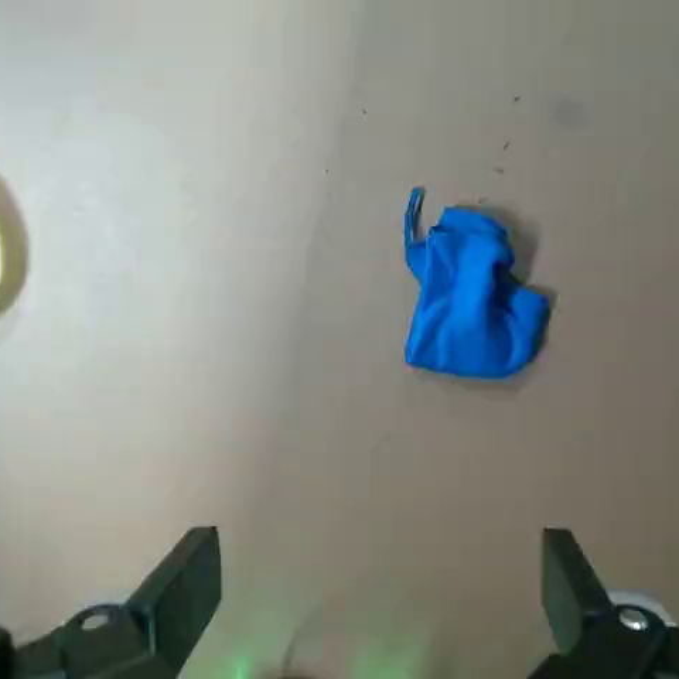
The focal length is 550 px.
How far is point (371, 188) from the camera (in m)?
0.458
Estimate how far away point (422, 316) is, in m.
0.472
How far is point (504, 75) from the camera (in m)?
0.426
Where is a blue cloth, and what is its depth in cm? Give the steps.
Position in the image: (477, 324)
Opposite edges: (476, 211), (476, 376)
Size in pixels = 376 - 211 = 165 px
True size: about 14.6 cm
Depth = focal length * true size / size in pixels = 550 * 14.6 / 165 = 48.7 cm
